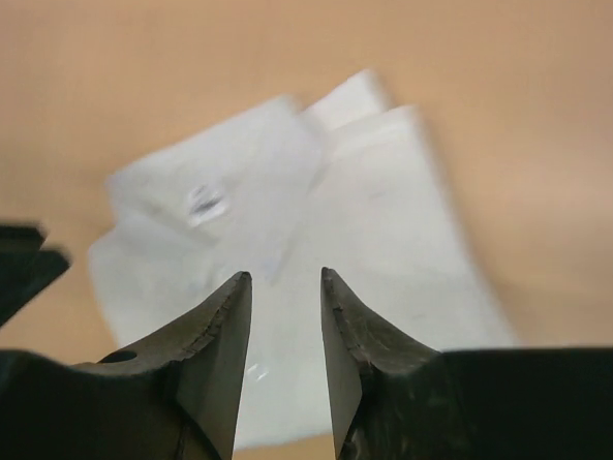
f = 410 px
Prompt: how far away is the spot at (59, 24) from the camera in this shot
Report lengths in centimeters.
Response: Around 34.4 cm.

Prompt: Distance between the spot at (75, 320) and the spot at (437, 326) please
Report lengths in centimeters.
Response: Around 31.3 cm.

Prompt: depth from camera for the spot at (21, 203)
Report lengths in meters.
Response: Around 0.377 m.

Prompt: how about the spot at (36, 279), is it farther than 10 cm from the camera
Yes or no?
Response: Yes.

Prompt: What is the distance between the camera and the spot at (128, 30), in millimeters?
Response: Around 320 mm.

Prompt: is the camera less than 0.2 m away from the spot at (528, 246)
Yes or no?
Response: No.

